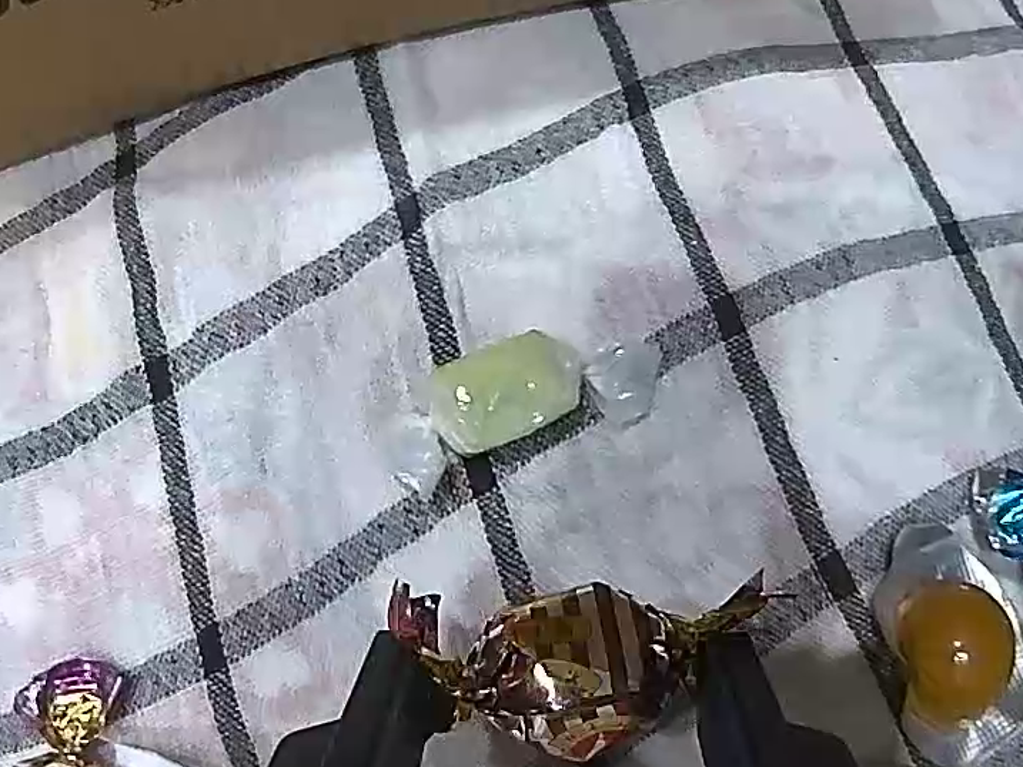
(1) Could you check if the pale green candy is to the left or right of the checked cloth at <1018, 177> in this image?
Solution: left
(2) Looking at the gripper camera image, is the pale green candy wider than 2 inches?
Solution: no
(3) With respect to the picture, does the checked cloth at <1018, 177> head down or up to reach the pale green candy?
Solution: down
